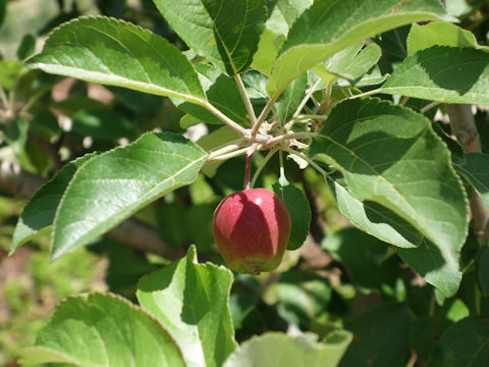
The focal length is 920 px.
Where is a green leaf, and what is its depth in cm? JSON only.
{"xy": [399, 172], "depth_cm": 39.2}
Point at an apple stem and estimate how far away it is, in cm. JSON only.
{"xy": [249, 164], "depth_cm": 45.3}
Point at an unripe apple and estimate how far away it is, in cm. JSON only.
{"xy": [252, 230], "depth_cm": 43.5}
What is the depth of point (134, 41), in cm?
41.9
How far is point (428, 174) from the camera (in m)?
0.384
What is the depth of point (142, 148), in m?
0.409
